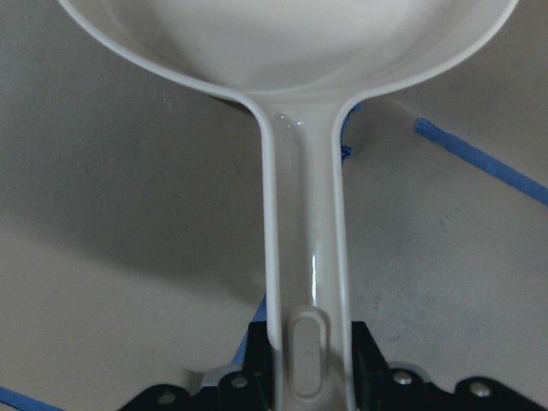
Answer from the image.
Q: Is the surface at <156, 205> nearer than 6.6 in to the camera or not?
A: Yes
B: No
A: B
Q: Check if the surface at <16, 360> is closer to camera than the surface at <269, 304>.
A: Yes
B: No
A: B
Q: The surface at <156, 205> and the surface at <16, 360>: distance?
A: 7.5 in
B: 12.3 in
C: 4.6 in
D: 2.8 in
A: C
Q: What is the distance between the camera and the surface at <446, 14>?
A: 8.1 in
B: 4.4 in
A: A
